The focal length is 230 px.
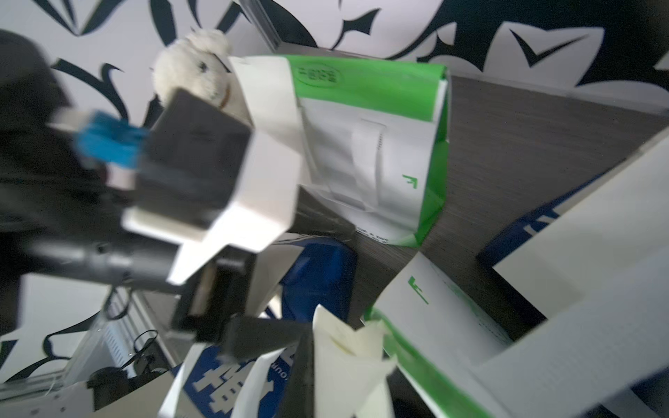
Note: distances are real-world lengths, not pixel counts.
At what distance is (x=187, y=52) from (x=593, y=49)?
23.05 inches

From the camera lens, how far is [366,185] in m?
0.23

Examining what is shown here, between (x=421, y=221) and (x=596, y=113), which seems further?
(x=596, y=113)

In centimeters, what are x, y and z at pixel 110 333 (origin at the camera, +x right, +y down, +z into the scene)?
(-53.5, 29.2, 59.3)

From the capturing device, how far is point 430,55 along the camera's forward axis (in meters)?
0.43

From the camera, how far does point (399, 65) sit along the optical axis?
0.15 meters

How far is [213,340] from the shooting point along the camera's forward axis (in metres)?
0.13

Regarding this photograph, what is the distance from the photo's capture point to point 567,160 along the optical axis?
31.3cm

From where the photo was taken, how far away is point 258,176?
6.9cm

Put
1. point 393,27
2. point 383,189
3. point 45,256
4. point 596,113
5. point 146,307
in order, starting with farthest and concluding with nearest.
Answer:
point 146,307 > point 393,27 > point 596,113 > point 383,189 > point 45,256

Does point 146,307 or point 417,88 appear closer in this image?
point 417,88

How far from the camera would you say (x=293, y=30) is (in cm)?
58.3

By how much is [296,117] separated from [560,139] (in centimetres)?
36.8

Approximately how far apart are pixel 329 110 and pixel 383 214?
0.12 metres

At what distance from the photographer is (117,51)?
454 mm

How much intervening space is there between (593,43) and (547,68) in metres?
0.05

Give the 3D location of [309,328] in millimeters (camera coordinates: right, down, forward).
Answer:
(-5, 46, 97)

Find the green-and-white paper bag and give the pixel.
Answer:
(445, 326)
